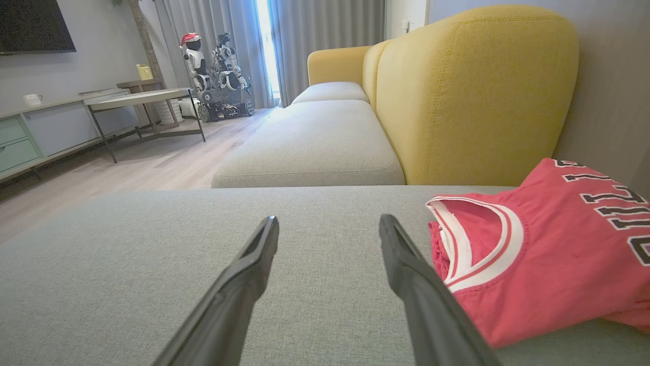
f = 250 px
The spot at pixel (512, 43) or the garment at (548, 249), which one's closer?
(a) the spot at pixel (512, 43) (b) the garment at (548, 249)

(b) the garment at (548, 249)

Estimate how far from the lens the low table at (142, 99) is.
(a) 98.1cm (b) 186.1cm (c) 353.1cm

(b) 186.1cm

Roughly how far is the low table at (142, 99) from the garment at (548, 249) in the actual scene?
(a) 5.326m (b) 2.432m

(b) 2.432m

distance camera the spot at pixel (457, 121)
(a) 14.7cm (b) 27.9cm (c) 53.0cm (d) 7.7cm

(c) 53.0cm

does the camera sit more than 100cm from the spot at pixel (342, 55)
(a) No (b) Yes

(b) Yes

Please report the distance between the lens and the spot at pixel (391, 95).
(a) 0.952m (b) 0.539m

(a) 0.952m

